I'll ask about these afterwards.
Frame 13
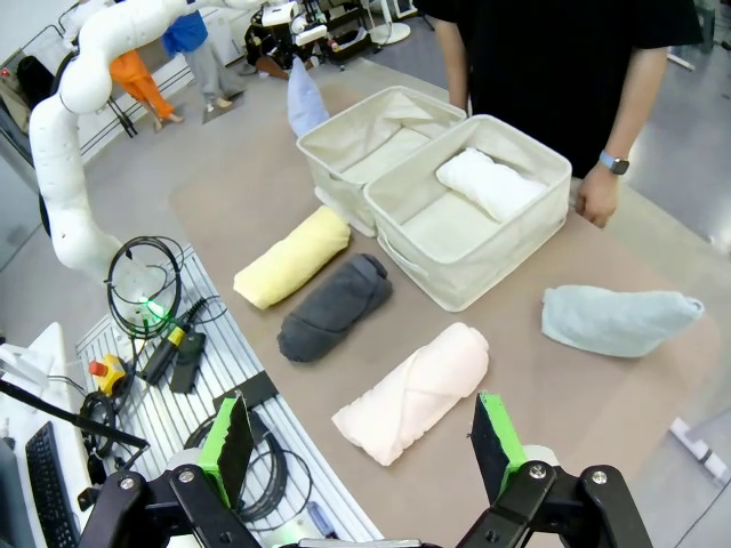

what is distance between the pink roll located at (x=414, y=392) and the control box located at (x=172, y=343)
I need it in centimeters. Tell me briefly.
roughly 66.4 cm
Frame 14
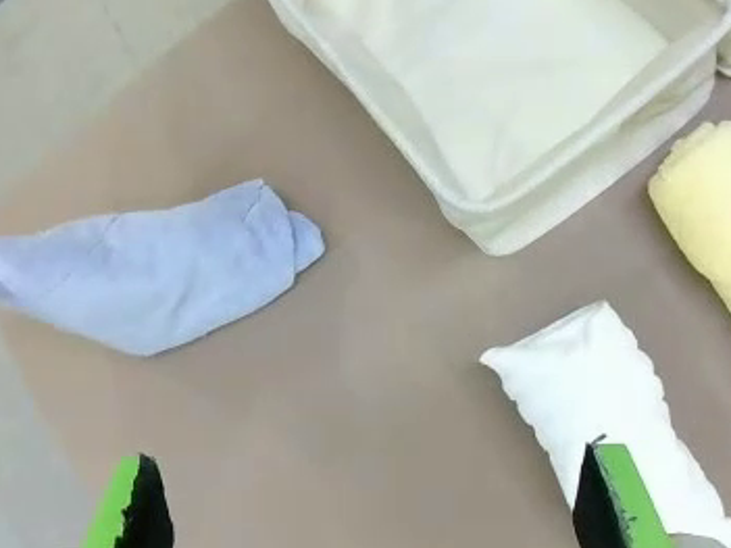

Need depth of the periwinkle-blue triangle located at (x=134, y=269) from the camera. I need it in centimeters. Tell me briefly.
Approximately 49.1 cm.
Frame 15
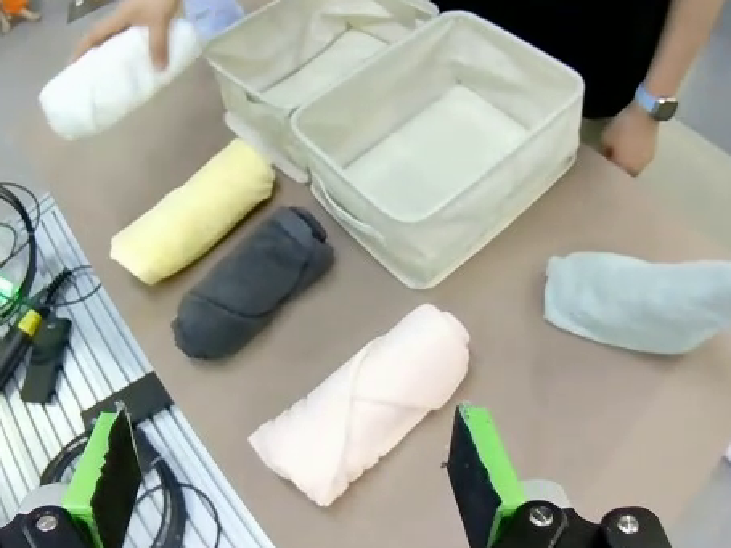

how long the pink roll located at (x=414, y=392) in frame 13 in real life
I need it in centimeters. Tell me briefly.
22.0 cm end to end.
